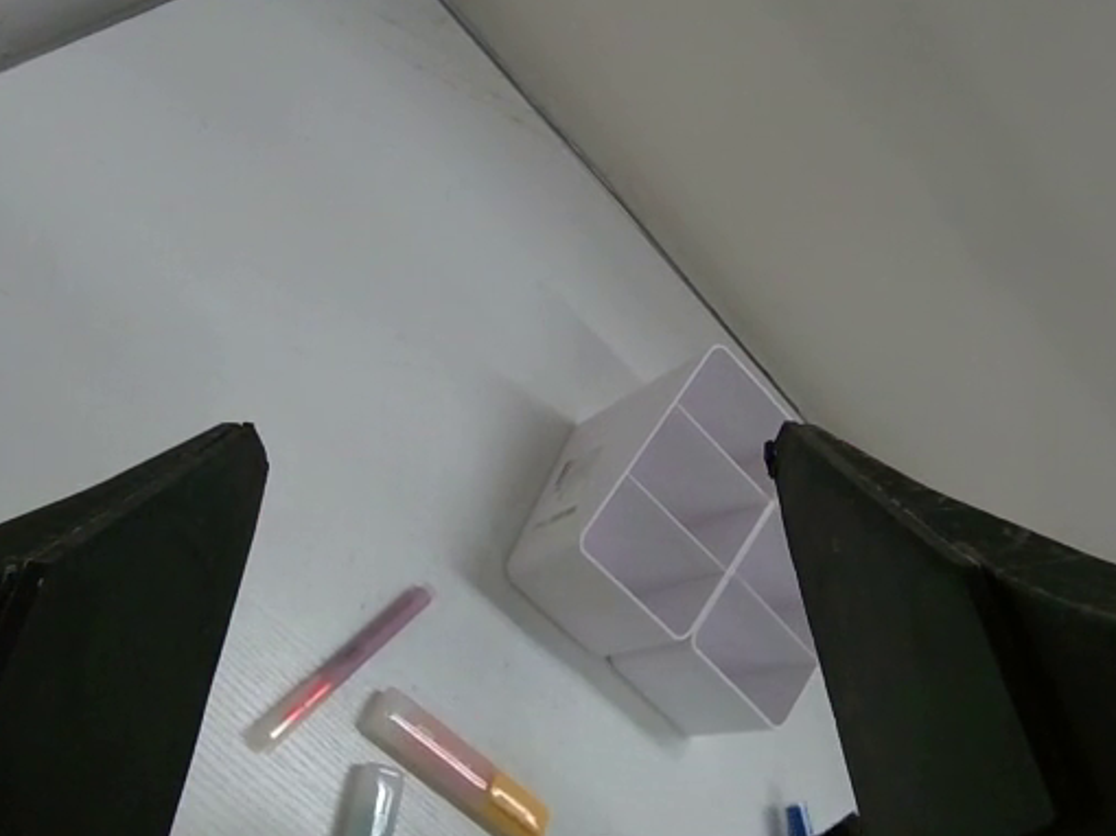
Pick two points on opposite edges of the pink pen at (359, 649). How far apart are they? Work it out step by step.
Actual size ≈ 11.9 cm
Opposite edges: (251, 746), (428, 589)
Size in the image = √((428 - 251)² + (746 - 589)²) = 237 px
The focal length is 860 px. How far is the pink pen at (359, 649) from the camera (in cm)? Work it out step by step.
Depth = focal length · actual size / size in the image = 860 · 11.9 / 237 = 43.2 cm
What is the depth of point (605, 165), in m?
0.79
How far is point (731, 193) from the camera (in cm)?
76.1
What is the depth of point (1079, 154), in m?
0.63
